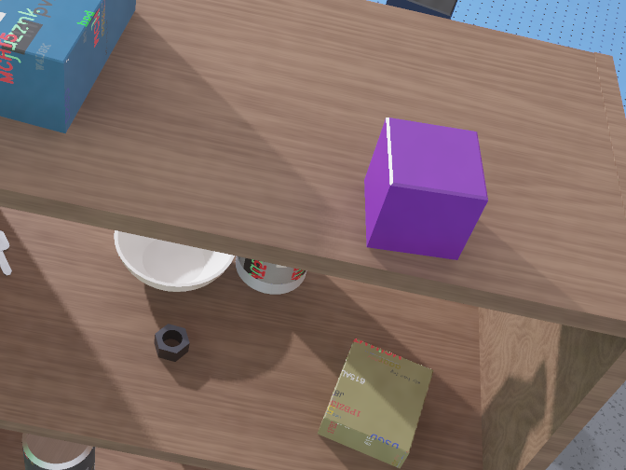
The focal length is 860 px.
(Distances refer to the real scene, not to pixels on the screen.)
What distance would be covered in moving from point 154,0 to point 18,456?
541 millimetres

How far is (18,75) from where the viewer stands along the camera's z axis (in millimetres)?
464

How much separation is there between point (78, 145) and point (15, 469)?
1.740 feet

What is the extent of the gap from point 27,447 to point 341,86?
458 millimetres

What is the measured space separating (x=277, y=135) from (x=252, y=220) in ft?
0.237

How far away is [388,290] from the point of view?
80.5 cm

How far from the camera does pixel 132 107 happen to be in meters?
0.516

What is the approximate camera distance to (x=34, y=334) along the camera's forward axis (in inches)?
27.60

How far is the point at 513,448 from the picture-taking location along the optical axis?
2.115ft

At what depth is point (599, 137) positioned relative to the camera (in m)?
0.586

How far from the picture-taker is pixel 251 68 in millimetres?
562

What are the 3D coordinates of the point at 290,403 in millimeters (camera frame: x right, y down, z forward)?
(-19, 138, 707)

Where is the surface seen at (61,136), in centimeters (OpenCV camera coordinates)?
(-14.3, -5.6, 48.9)

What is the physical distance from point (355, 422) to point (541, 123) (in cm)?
26.9

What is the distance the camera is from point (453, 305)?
0.809m

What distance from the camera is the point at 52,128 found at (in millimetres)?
489

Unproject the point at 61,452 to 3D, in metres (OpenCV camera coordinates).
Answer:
(-0.230, 0.199, 0.786)
